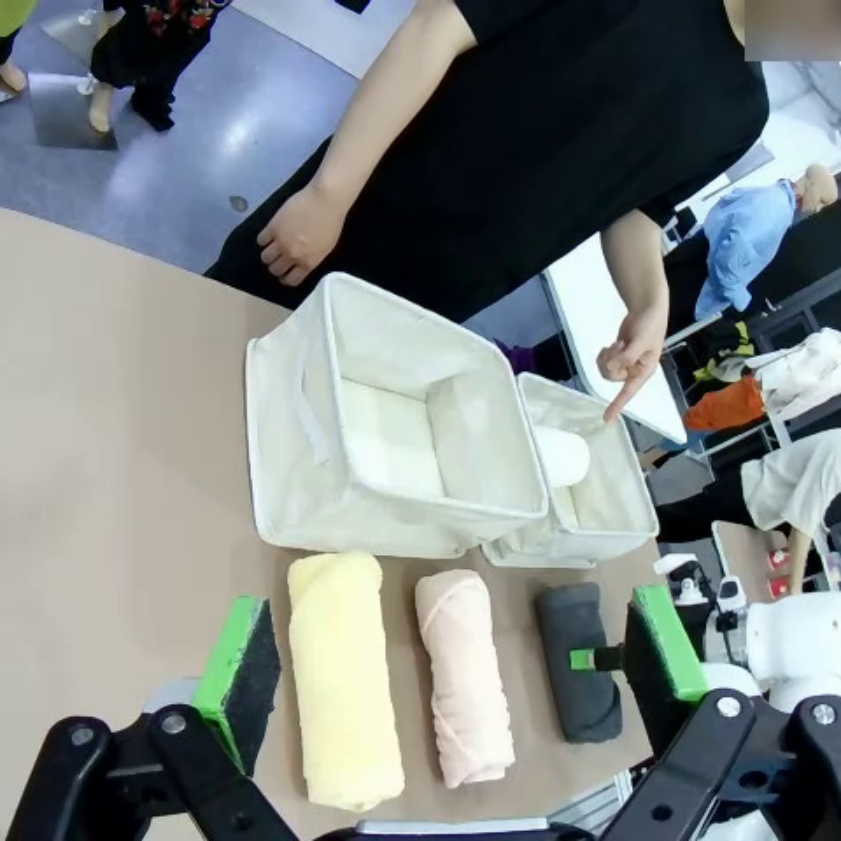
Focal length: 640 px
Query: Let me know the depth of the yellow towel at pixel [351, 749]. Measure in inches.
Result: ~17.2 inches
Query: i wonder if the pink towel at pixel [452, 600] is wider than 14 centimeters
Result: No
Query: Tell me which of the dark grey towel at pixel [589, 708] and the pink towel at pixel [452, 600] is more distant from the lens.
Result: The dark grey towel
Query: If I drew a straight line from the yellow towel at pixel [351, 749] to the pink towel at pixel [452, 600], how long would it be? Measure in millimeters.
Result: ~199 millimeters
